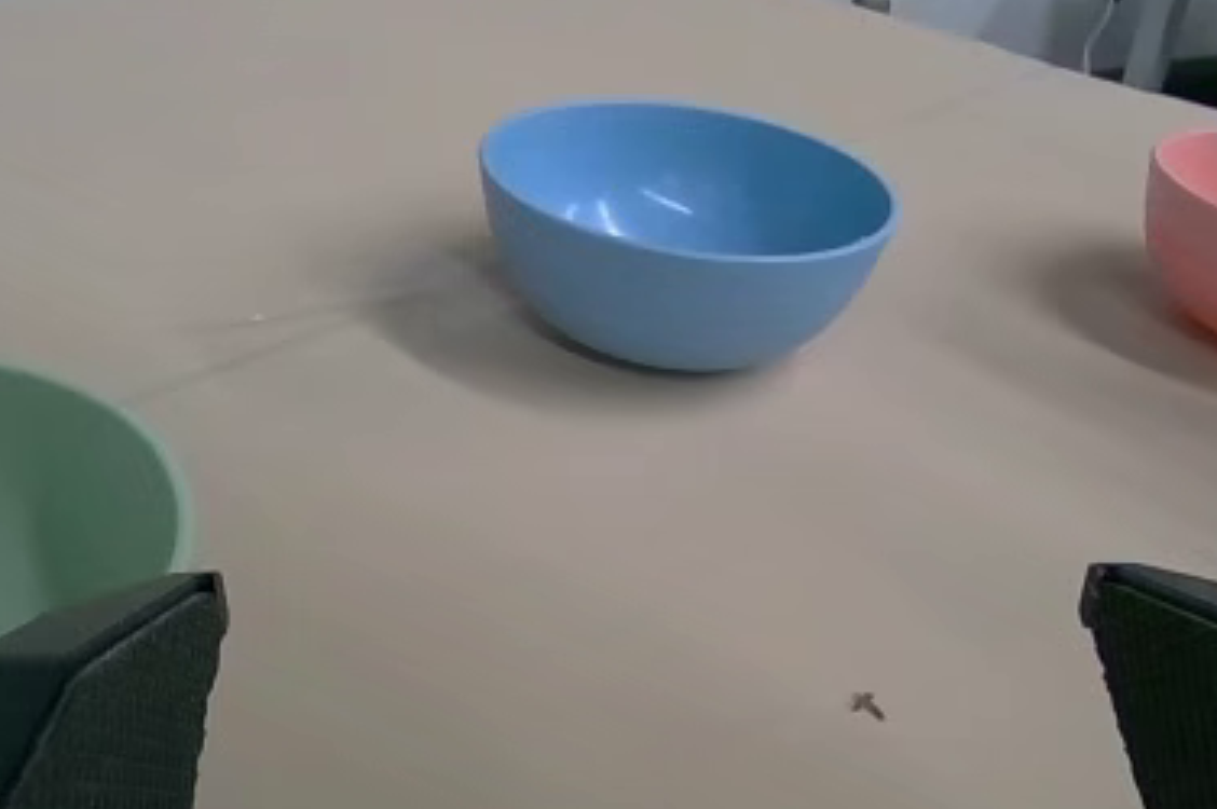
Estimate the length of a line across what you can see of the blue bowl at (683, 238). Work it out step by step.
True size ~ 11.2 cm
Endpoints: (487, 199), (865, 275)
Size in pixels = sqrt((865 - 487)**2 + (275 - 199)**2) = 386 px
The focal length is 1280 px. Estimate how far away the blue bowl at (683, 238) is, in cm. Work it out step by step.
Distance from the camera = focal length * true size / size in pixels = 1280 * 11.2 / 386 = 37.1 cm
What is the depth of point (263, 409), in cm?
36.1
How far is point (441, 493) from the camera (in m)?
0.333
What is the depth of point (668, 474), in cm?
35.0
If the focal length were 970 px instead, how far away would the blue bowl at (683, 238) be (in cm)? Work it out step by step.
Distance from the camera = focal length * true size / size in pixels = 970 * 11.2 / 386 = 28.1 cm
